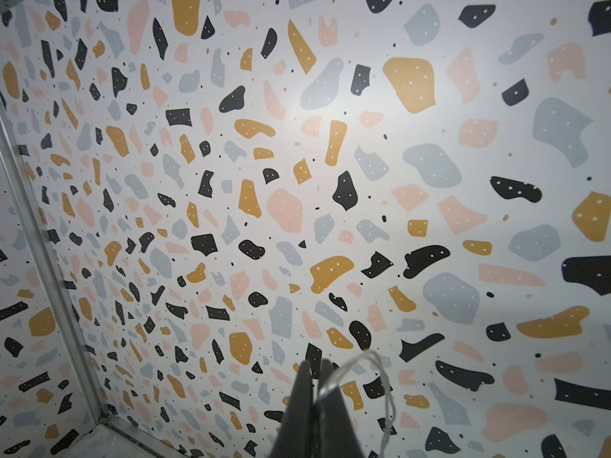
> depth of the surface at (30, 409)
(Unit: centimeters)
67.6 centimeters.
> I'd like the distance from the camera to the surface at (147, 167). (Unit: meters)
0.467 meters.
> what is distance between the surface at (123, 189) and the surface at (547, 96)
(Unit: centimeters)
63.2 centimeters.
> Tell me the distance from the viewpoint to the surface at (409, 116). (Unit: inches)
10.5 inches.
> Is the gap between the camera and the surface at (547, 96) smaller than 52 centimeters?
Yes.
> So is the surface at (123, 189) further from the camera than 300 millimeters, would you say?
Yes.
